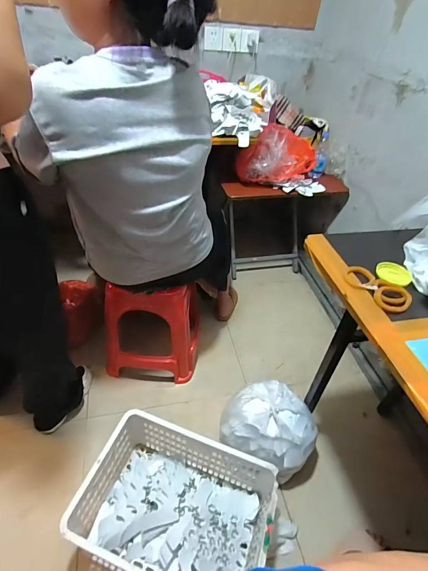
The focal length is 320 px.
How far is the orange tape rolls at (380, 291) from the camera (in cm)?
63.1
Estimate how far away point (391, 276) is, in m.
0.66
